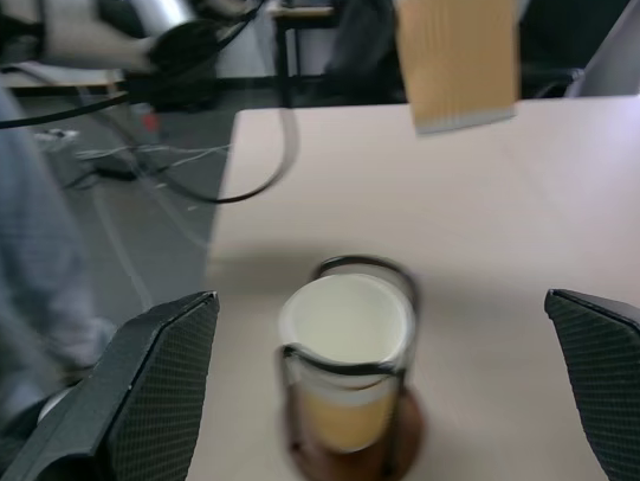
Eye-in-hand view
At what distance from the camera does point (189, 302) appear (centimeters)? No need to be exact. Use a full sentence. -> Seen from the camera, point (189, 302) lies at a depth of 9 centimeters.
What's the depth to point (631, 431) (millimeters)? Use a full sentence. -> The range from the camera to point (631, 431) is 72 millimeters.
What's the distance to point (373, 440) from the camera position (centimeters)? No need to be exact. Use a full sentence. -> Relative to the camera, point (373, 440) sits at a depth of 30 centimeters.
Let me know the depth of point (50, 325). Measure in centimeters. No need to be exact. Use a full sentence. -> The distance from the camera to point (50, 325) is 94 centimeters.
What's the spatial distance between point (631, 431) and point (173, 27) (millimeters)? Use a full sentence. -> The direct distance between point (631, 431) and point (173, 27) works out to 363 millimeters.
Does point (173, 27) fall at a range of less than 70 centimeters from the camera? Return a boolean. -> true
